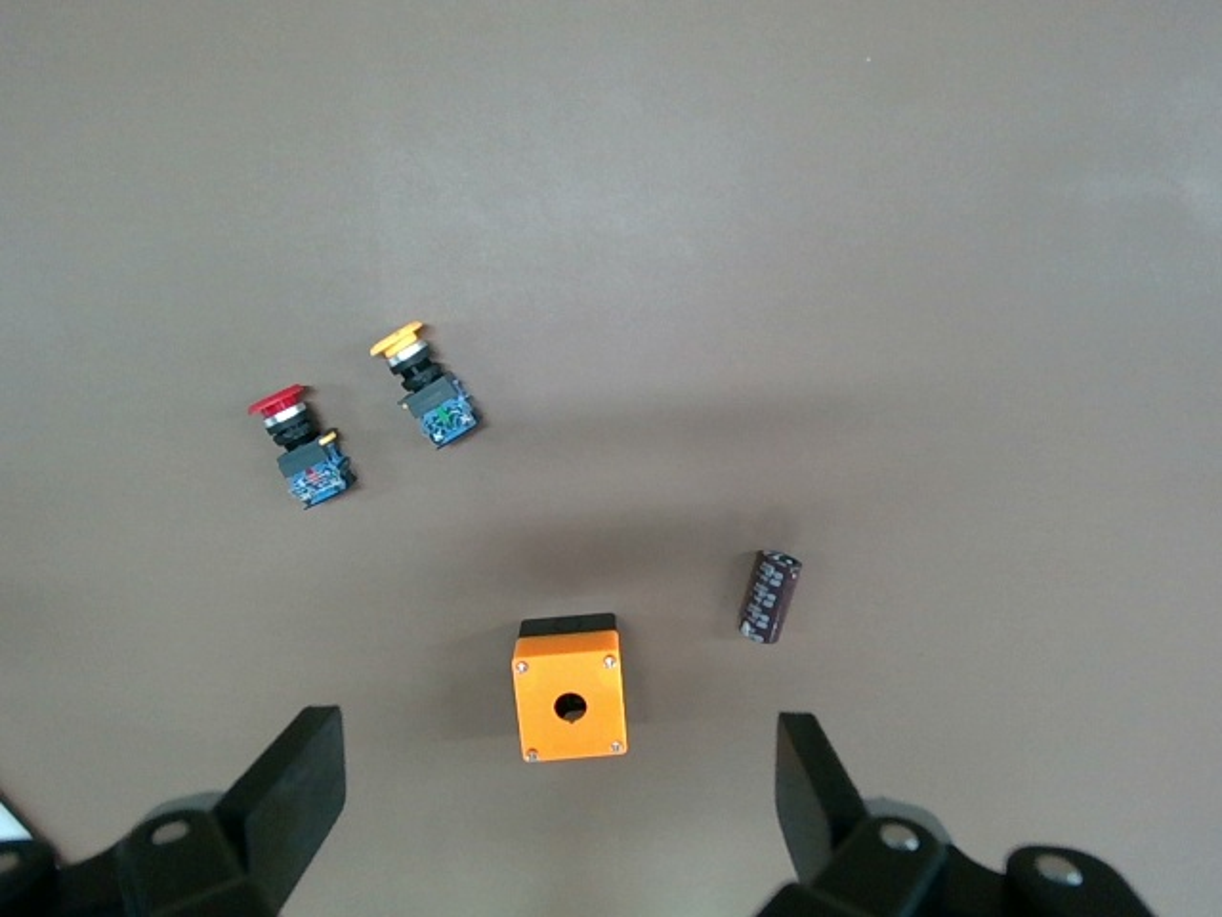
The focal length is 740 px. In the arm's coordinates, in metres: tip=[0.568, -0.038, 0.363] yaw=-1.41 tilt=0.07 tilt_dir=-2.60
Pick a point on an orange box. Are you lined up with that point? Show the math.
Orange box: pixel (566, 658)
Where the gripper would land: (582, 454)
Gap right in the image ≈ -0.012 m
Gap up in the image ≈ -0.127 m
Image right, in the arm's axes = (cos(yaw), sin(yaw)) = (cos(-1.41), sin(-1.41)) = (0.160, -0.987)
Image up, in the arm's axes = (-sin(yaw), cos(yaw)) = (0.987, 0.160)
Move = gap right · image right + gap up · image up = -0.012 · (0.160, -0.987) + (-0.127) · (0.987, 0.160) = (-0.127, -0.008) m
New position = tip + move = (0.568, -0.038) + (-0.127, -0.008) = (0.441, -0.046) m
Distance to move = √((-0.127)² + (-0.008)²) = 0.127 m
Lined up (within 0.02 m)? 0.127 ≥ 0.02, so no
